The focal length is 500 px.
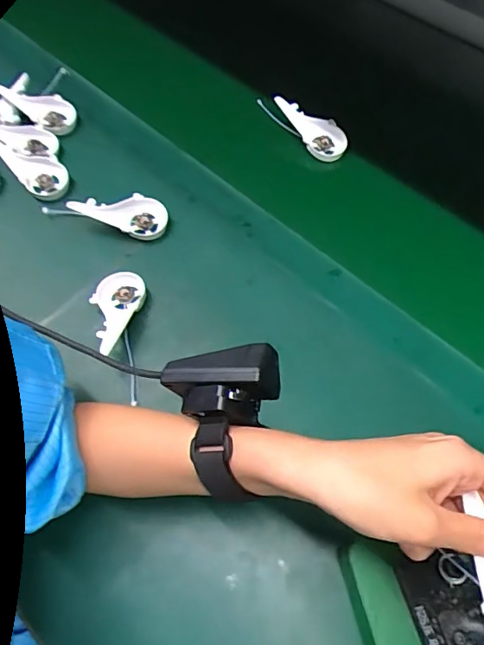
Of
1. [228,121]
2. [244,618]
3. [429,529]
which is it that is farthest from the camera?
[228,121]

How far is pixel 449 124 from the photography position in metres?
1.136

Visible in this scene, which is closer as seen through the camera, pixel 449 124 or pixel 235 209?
pixel 235 209

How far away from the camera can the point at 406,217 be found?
637mm

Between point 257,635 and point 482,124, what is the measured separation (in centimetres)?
112.8

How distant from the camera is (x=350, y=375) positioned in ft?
1.477

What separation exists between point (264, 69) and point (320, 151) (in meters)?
0.811

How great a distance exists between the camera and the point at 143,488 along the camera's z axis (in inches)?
13.12

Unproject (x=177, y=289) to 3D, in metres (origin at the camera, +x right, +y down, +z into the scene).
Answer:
(-0.064, -0.033, 0.497)

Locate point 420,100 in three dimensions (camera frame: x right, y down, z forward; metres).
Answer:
(0.387, -0.481, 1.087)

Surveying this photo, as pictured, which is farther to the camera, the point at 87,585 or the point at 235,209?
the point at 235,209

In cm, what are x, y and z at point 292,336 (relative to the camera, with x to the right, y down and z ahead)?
(4.7, 1.3, 46.3)

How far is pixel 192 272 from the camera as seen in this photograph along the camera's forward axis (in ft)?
1.654

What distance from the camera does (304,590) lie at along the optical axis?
1.195ft

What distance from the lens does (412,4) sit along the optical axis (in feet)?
2.806

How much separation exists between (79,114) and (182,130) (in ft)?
1.484

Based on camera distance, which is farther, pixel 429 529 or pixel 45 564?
pixel 45 564

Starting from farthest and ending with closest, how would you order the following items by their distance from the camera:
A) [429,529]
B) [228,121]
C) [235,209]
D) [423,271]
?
[228,121] → [423,271] → [235,209] → [429,529]

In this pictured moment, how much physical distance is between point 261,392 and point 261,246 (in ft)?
0.803

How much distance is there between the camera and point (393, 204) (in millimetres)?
625

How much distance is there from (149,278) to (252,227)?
0.119 m

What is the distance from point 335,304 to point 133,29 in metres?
0.783

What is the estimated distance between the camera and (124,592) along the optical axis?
0.371 meters
